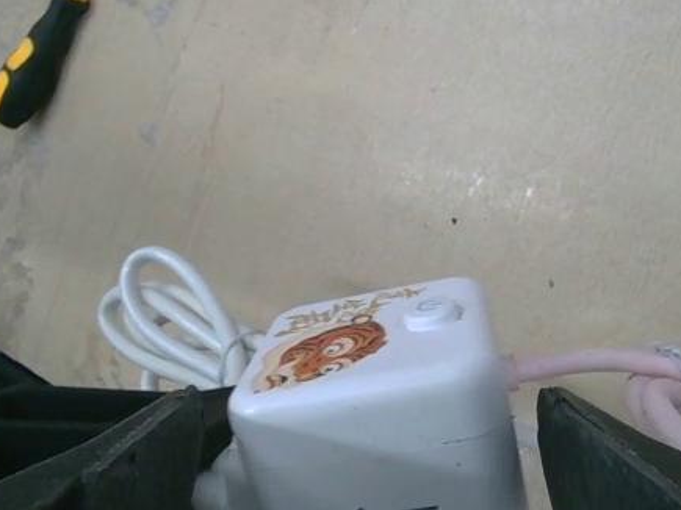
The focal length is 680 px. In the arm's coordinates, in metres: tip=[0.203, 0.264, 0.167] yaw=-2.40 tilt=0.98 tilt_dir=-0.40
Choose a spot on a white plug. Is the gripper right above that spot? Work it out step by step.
White plug: pixel (363, 484)
Going straight down, the gripper lands at: (571, 358)
Offset right in the image ≈ 0.006 m (as if seen from straight overhead; perspective puts the point's pixel left of the landing spot)
Offset up in the image ≈ -0.014 m
Image right, in the arm's axes = (cos(yaw), sin(yaw)) = (cos(-2.40), sin(-2.40)) = (-0.737, -0.675)
Image up, in the arm's axes = (-sin(yaw), cos(yaw)) = (0.675, -0.737)
Move = offset right × image right + offset up × image up = 0.006 × (-0.737, -0.675) + (-0.014) × (0.675, -0.737) = (-0.014, 0.006) m
New position = tip + move = (0.203, 0.264) + (-0.014, 0.006) = (0.189, 0.270) m
Distance to move = √((-0.014)² + 0.006²) = 0.015 m
Lined up (within 0.02 m)? 0.015 < 0.02, so yes
